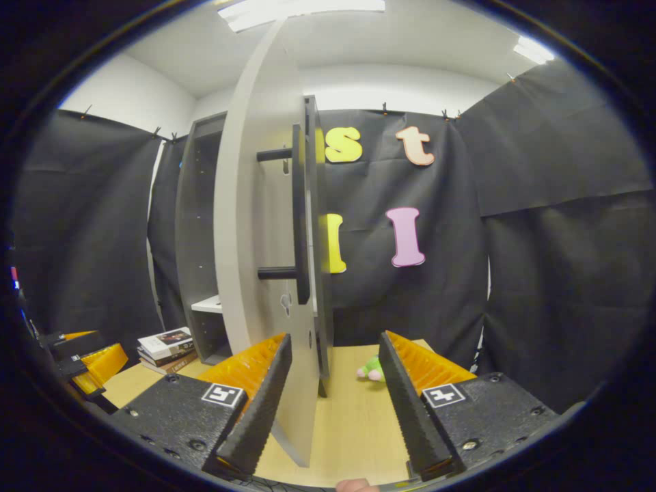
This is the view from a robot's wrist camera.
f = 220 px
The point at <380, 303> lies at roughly 94 centimetres from the camera.
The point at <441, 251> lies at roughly 89 centimetres from the camera.
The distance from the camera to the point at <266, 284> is 15 centimetres.
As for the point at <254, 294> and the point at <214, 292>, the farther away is the point at <214, 292>.
